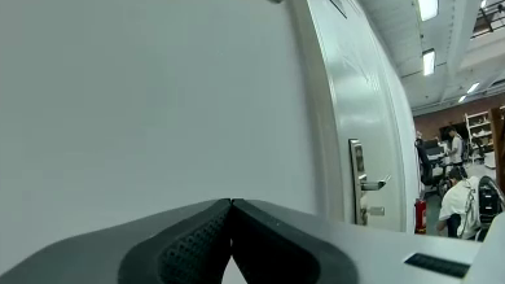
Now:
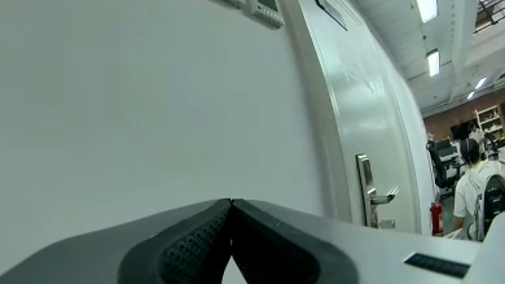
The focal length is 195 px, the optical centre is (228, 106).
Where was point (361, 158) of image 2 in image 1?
[354, 144]
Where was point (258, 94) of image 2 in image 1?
[254, 62]
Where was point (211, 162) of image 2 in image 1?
[202, 126]
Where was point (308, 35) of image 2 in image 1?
[309, 14]
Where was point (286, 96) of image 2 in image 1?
[283, 70]
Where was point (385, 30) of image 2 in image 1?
[383, 25]
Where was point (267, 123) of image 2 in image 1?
[262, 94]
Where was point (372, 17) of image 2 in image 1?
[371, 10]
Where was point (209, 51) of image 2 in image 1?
[205, 13]
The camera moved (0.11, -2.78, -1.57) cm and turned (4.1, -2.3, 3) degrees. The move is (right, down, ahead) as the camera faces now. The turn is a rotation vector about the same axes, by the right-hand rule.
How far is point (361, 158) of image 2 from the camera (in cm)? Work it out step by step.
Same point in image 1: (354, 144)
Lens distortion: too large to triangulate
Depth by eye ≈ 48.1 cm
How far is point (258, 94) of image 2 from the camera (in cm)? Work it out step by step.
Same point in image 1: (254, 62)
Lens distortion: small
Without the rotation = (254, 62) rotated by (-4.1, 2.3, -3) degrees = (260, 75)
Shift in y = 75 - 94 = -19 px
Pixels from centre = 75 - 106 = -31 px
Depth = (focal length * move down - pixels from centre * move ahead) / shift = (195 * (-2.78) - (-31) * (-1.57)) / (-19) = (-542.1 - 48.67) / (-19) = -590.77 / (-19) = 31.1 cm
